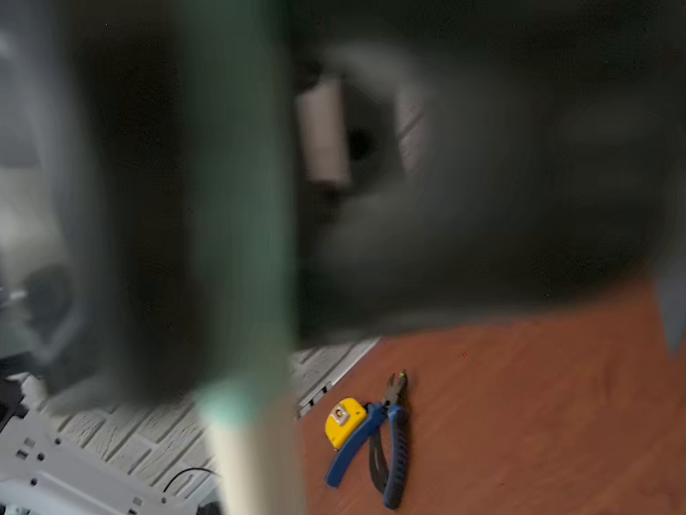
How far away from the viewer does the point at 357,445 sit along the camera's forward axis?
371 mm

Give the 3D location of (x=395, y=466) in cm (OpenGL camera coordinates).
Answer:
(3.7, -14.6, -34.2)

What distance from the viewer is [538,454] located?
0.987 ft

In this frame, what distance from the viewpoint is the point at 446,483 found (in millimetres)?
321

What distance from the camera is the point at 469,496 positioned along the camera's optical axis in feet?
1.016

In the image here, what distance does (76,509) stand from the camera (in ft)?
1.034

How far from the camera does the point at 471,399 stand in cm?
34.0

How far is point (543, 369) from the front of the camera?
32.4 centimetres

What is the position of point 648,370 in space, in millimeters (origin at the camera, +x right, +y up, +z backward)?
(178, -63, -291)

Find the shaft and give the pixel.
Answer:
(262, 490)

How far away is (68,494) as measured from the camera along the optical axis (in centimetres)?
30.8
